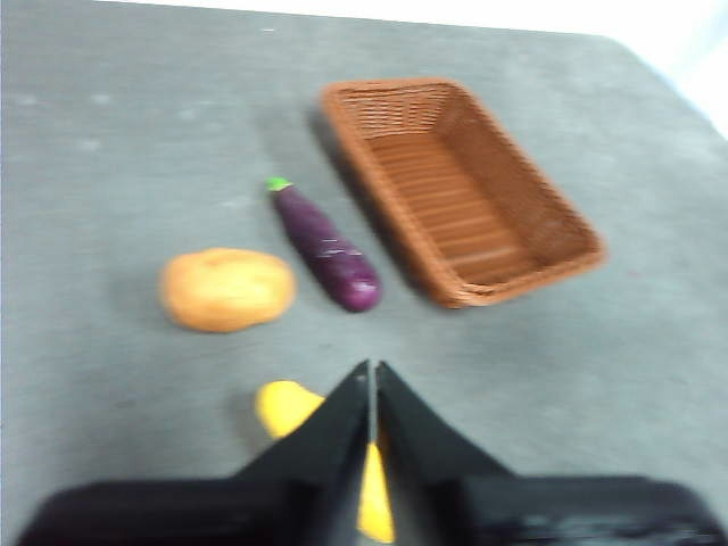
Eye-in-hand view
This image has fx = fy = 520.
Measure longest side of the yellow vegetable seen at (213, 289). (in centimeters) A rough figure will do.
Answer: 9
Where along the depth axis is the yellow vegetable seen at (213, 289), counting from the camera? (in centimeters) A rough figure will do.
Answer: 35
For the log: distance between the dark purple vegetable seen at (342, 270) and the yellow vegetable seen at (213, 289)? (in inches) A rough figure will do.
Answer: 4
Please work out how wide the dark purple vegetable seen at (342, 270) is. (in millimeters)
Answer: 36
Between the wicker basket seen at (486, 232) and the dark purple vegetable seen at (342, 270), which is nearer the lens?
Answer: dark purple vegetable
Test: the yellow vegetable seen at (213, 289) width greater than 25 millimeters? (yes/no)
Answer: Yes
